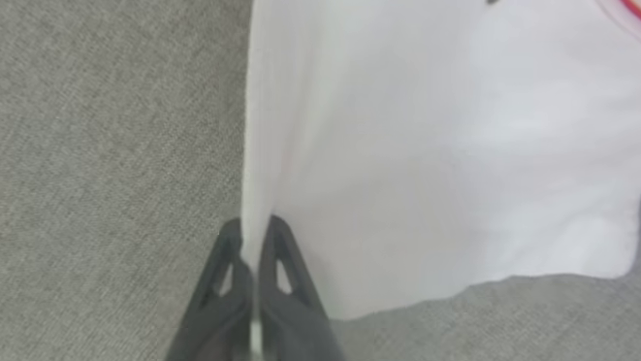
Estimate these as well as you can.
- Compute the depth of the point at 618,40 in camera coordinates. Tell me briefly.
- Maybe 0.139 m.
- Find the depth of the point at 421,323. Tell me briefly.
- It's about 0.161 m away.
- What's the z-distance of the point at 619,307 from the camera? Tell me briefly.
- About 0.163 m from the camera.
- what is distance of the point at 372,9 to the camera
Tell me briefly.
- It's about 0.138 m away.
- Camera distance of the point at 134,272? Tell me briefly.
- Looks like 0.158 m.
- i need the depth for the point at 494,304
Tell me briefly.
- Depth: 0.161 m.
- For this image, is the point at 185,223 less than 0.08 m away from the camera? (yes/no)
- no
